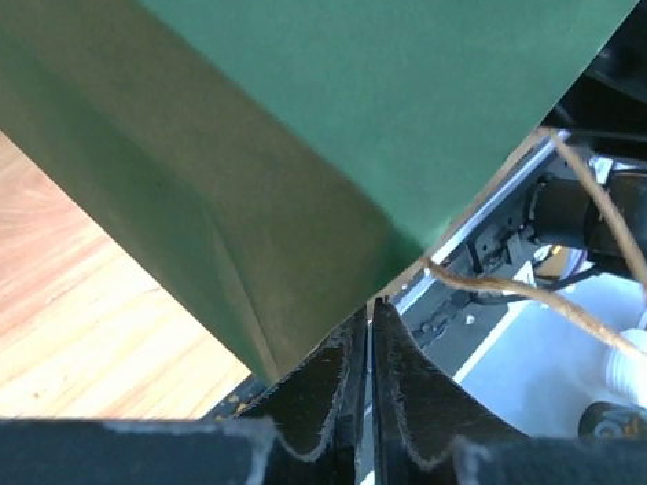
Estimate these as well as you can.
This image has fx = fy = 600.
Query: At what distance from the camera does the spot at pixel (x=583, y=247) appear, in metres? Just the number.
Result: 0.505
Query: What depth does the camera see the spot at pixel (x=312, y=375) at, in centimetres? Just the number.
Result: 9.5
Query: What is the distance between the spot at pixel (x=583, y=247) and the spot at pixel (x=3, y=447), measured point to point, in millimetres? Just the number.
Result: 532
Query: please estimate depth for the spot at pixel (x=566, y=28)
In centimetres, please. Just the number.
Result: 10.7
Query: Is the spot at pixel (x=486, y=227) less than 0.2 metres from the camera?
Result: No
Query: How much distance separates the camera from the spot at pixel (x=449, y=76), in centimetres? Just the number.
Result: 10.7
